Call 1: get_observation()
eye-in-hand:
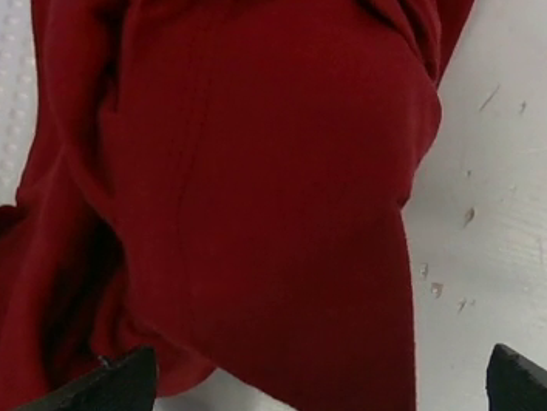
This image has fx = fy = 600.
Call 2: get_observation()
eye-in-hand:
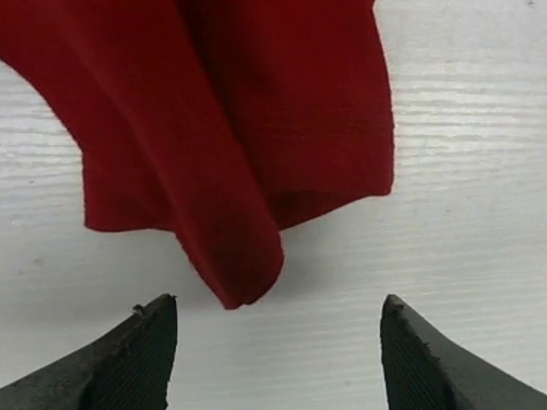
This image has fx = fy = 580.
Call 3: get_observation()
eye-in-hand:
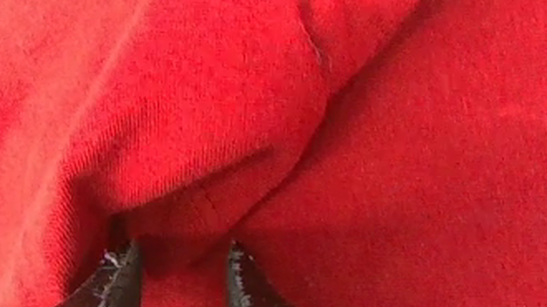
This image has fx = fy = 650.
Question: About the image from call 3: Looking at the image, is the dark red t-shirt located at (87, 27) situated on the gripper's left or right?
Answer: left

